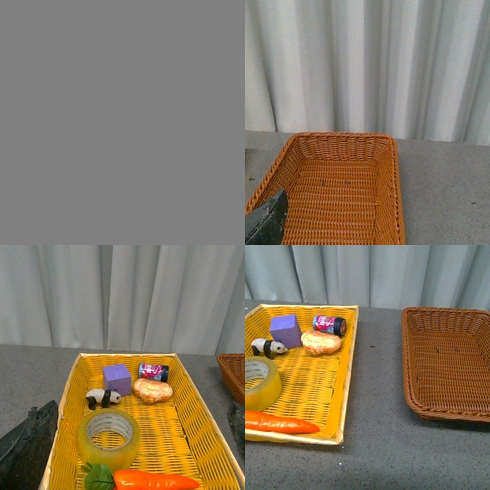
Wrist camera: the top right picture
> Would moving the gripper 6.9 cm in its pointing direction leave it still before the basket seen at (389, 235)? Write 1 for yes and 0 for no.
1
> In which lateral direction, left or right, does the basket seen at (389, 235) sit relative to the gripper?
My answer: right.
